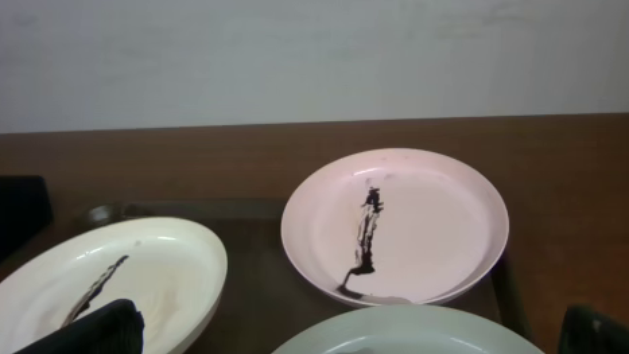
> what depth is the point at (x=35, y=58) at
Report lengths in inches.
26.8
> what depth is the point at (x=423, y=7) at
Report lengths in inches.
21.1
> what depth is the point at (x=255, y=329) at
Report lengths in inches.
12.5
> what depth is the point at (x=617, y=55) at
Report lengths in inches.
20.3
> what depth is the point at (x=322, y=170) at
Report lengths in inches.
16.9
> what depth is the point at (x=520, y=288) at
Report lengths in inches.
12.5
